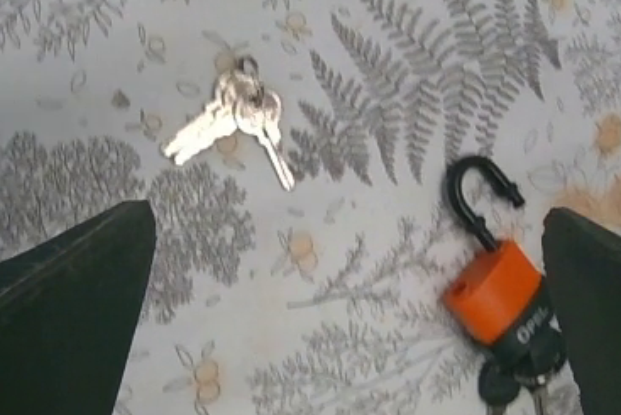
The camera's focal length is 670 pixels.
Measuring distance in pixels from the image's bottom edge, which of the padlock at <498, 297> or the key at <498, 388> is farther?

the padlock

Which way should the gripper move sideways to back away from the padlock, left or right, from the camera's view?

left

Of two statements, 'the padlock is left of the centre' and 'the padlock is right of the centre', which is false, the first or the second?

the first

